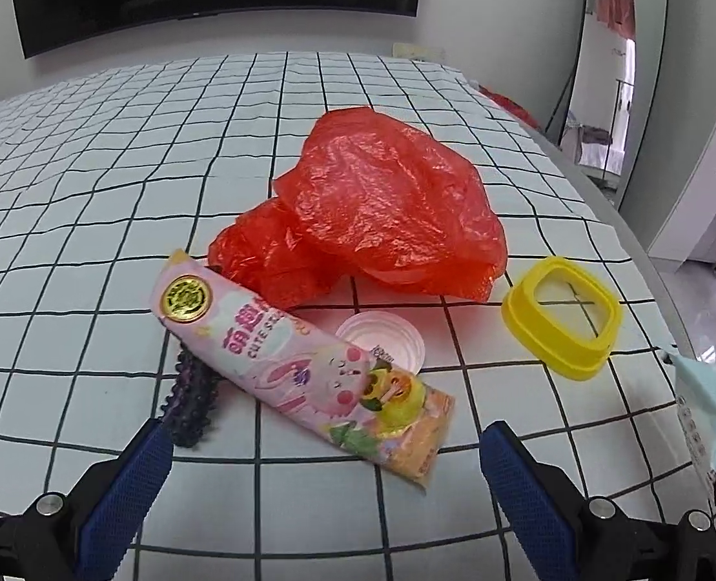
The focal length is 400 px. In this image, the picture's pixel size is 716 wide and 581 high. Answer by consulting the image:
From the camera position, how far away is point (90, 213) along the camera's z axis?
0.760 feet

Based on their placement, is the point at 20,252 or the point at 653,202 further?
the point at 653,202

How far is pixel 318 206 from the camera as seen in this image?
13.9 cm

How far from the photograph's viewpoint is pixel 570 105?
1.20 metres

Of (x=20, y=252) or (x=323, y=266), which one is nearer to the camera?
(x=323, y=266)

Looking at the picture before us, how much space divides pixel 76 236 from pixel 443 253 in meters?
0.23

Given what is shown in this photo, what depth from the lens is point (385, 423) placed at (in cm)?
14.2

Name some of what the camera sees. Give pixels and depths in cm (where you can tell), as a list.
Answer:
- pink snack wrapper (301, 366): 13.5 cm
- red plastic bag (379, 211): 13.4 cm
- yellow square ring (563, 318)
- small pink lid (382, 340): 17.7 cm
- checkered table (4, 269): 19.1 cm

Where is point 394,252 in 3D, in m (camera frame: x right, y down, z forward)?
(0.012, -0.013, 0.134)

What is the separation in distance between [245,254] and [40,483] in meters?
0.14

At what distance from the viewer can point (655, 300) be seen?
9.25 inches

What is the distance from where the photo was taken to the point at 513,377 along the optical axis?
17.9 cm

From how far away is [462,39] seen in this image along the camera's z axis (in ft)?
3.84

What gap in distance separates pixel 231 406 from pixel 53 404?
0.298ft

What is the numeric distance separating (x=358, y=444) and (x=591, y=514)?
0.09 meters

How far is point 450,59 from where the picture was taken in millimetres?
1232

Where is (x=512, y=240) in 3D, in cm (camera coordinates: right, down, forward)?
(10.4, -3.4, 25.0)

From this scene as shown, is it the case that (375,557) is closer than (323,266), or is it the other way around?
(375,557)
